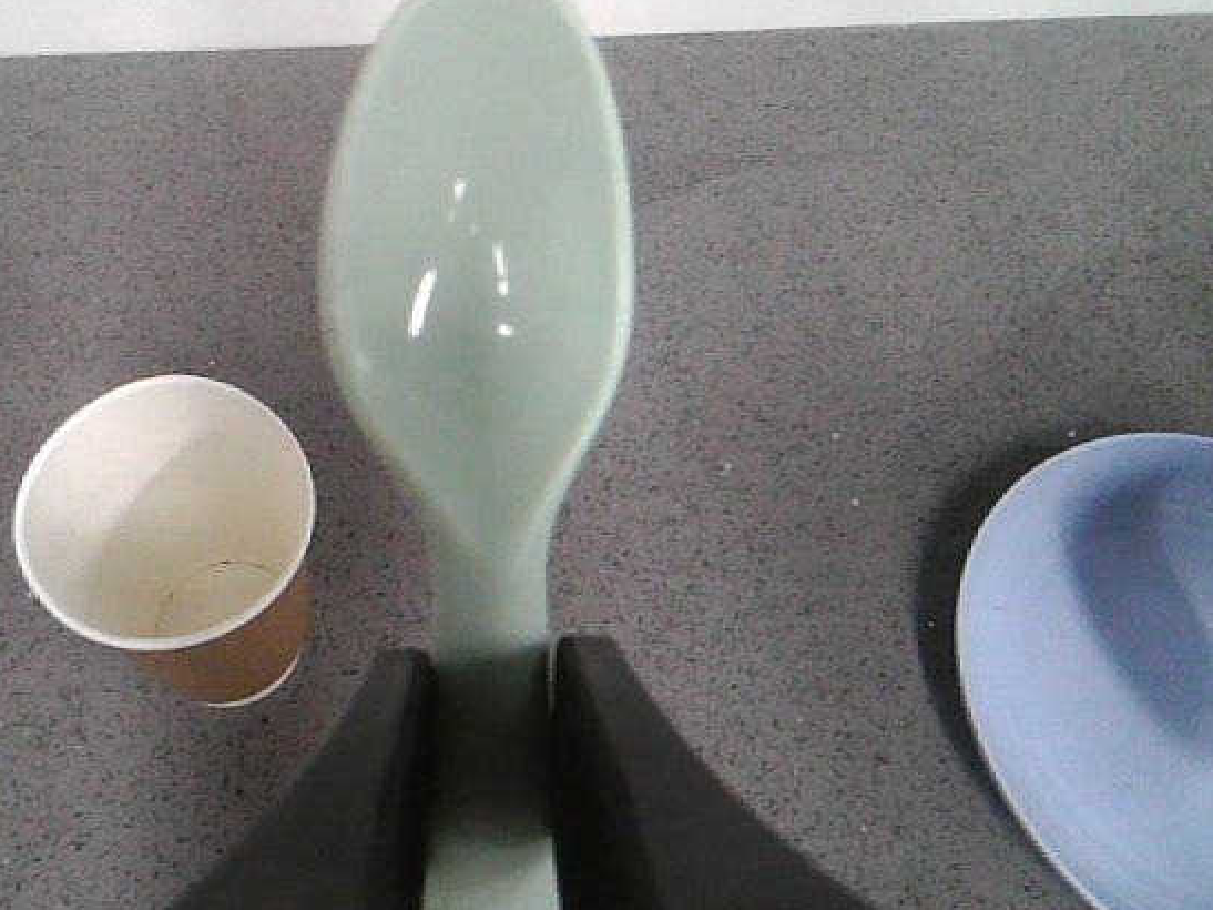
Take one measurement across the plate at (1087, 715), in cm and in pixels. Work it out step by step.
Physical size ≈ 18.5 cm
Endpoints: (1087, 445), (1087, 897)
Size in the image = 897 − 445 = 452 px
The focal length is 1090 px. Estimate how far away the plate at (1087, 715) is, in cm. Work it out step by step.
Depth = focal length × physical size / size in the image = 1090 × 18.5 / 452 = 44.6 cm
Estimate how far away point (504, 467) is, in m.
0.118
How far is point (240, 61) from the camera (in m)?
0.591
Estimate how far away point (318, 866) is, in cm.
7.5
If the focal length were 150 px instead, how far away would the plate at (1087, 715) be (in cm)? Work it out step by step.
Depth = focal length × physical size / size in the image = 150 × 18.5 / 452 = 6.1 cm
